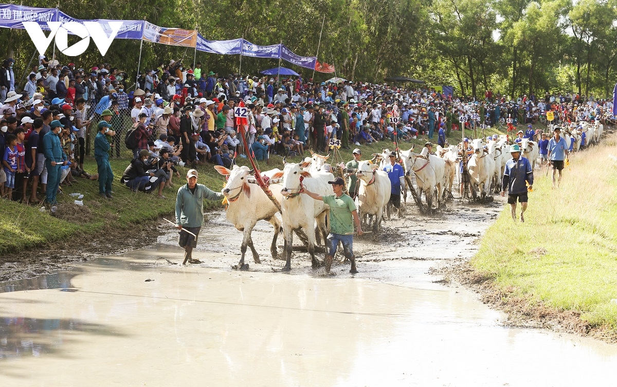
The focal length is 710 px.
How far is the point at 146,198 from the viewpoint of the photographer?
17969 millimetres

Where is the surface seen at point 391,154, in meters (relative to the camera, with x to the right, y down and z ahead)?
(2.15, -1.03, 18.42)

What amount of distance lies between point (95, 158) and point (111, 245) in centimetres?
469

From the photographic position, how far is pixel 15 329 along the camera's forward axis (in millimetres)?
8617

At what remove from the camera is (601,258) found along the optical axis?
11961 mm

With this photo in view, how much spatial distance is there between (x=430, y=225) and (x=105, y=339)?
36.8 feet

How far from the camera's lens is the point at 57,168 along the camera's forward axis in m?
15.0

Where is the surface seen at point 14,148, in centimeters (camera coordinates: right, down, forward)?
(-596, -91, 1429)

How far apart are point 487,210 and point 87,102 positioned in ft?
39.6

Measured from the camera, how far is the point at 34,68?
776 inches

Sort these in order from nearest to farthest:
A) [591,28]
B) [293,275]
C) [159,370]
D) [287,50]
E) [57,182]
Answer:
[159,370], [293,275], [57,182], [287,50], [591,28]

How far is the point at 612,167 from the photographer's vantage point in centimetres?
2892

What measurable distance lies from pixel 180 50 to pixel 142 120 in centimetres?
1312

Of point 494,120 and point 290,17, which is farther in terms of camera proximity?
point 494,120

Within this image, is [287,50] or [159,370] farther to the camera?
[287,50]

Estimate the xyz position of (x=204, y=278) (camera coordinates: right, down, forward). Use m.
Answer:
(-1.76, 1.44, 12.02)

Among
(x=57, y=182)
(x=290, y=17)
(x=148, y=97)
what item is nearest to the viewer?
(x=57, y=182)

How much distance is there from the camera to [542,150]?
28.5 meters

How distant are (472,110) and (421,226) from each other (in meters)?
27.3

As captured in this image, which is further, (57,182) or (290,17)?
(290,17)

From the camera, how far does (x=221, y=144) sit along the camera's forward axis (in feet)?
74.9

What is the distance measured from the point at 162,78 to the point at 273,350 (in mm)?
17413

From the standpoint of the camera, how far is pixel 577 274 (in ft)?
35.7
